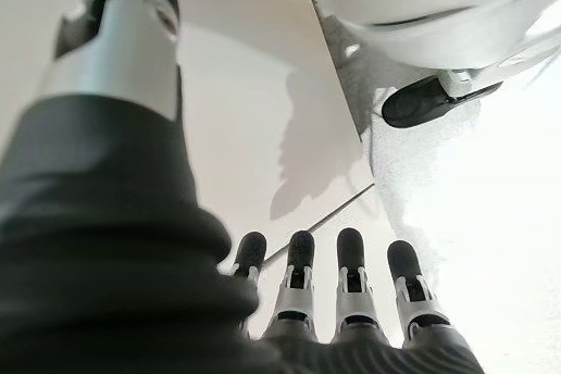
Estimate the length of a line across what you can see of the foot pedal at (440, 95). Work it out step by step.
Actual size ≈ 6.2 cm
Endpoints: (432, 76), (447, 112)
Size in the image = sqrt((447 - 432)^2 + (112 - 76)^2) = 39 px
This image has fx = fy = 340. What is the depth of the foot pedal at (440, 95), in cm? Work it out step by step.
Depth = focal length * actual size / size in the image = 340 * 6.2 / 39 = 54.1 cm
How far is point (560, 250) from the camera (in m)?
0.53
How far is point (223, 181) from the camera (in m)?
0.18
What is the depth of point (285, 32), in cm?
36.5
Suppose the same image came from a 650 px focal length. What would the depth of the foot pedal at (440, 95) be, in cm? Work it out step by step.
Depth = focal length * actual size / size in the image = 650 * 6.2 / 39 = 103.3 cm
